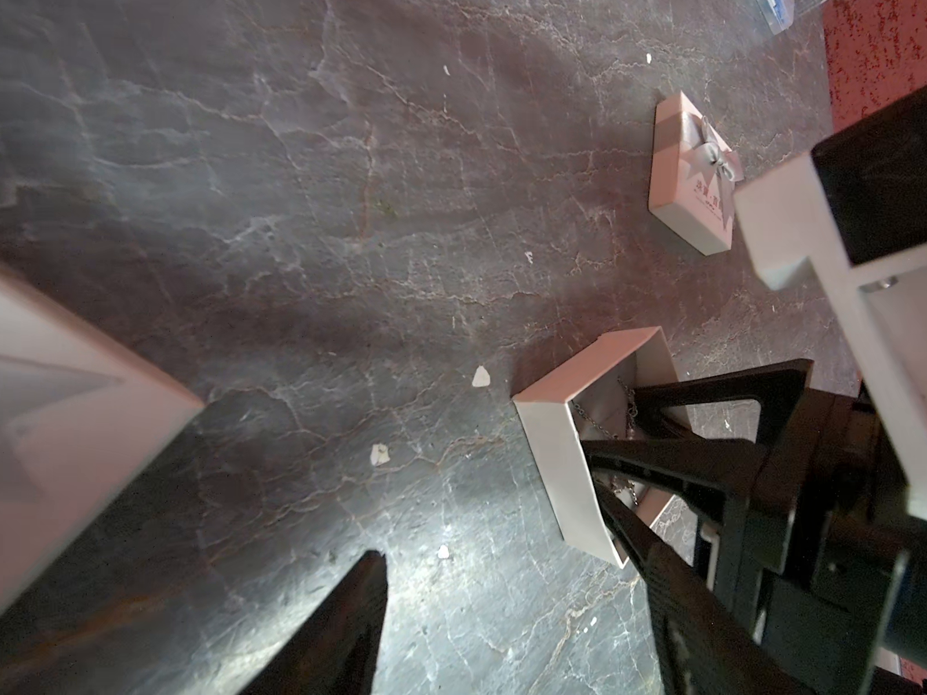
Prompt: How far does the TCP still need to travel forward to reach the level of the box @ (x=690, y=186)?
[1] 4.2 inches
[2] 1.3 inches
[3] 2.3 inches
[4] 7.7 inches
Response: [4] 7.7 inches

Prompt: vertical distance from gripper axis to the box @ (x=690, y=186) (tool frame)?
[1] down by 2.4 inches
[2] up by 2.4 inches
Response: [2] up by 2.4 inches

